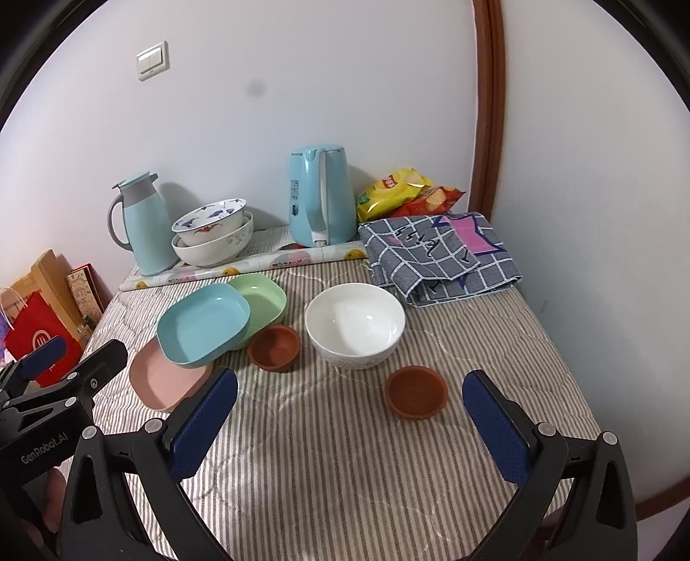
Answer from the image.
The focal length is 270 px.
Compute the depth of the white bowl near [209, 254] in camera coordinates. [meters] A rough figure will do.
Somewhere near 0.46 meters.

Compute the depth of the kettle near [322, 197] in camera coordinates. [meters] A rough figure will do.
Somewhere near 0.43 meters.

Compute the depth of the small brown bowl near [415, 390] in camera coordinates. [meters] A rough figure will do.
Somewhere near 0.30 meters.

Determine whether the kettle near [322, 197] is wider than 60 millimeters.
yes

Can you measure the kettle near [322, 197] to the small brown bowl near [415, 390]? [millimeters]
Looks like 330 millimeters.

